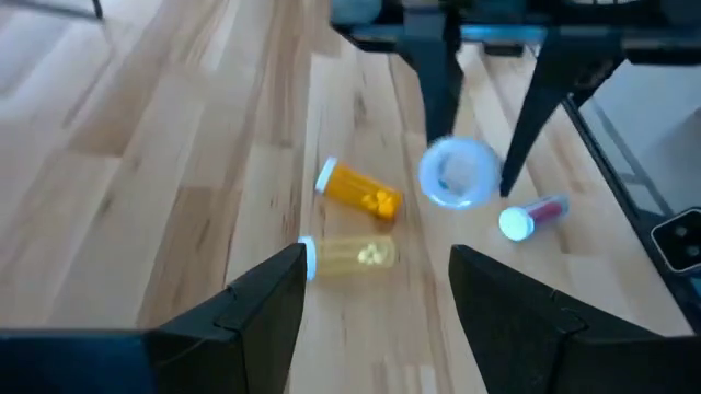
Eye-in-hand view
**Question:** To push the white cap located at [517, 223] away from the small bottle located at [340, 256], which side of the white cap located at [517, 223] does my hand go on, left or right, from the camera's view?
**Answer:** left

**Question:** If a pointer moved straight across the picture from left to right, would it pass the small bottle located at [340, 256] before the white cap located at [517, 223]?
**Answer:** yes

